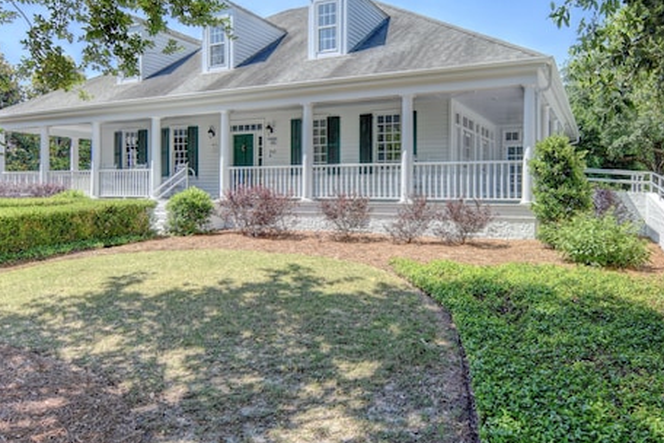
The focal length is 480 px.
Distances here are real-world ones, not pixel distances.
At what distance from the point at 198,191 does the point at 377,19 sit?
7740 mm

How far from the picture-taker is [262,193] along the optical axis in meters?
12.3

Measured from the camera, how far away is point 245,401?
13.1ft

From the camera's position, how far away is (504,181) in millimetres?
11885

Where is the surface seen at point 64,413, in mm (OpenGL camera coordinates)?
(-2034, -1456, -3930)

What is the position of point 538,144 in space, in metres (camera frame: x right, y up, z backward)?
(4.52, 1.68, -10.00)

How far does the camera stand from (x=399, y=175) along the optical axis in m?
12.6

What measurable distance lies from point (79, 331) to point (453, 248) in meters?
6.98

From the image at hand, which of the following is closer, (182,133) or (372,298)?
(372,298)

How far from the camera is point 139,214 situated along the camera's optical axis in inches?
526

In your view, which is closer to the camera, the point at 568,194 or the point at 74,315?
the point at 74,315

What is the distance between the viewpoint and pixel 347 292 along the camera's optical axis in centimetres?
695

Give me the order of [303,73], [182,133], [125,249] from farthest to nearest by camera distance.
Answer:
1. [182,133]
2. [303,73]
3. [125,249]

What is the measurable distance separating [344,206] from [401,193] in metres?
1.79

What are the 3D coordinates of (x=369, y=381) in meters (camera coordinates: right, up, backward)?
(0.33, -1.38, -4.22)

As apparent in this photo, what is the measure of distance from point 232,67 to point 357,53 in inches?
186

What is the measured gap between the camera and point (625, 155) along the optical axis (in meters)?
25.7

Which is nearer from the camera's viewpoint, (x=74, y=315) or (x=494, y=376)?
(x=494, y=376)

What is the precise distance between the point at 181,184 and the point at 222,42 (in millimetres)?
4996

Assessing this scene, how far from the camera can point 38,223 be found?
11.0 meters

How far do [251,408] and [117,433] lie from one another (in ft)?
3.05

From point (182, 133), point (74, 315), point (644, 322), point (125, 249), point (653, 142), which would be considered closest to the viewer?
point (644, 322)

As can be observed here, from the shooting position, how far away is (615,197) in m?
13.1
